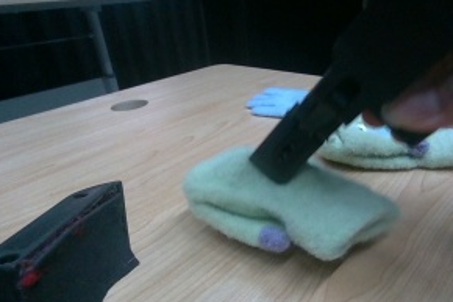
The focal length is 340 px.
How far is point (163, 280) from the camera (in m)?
0.181
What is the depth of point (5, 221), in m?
0.238
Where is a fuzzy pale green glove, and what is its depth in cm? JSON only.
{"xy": [319, 213], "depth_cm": 16.9}
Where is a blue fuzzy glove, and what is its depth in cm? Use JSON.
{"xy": [271, 104], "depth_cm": 40.5}
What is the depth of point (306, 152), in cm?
16.5
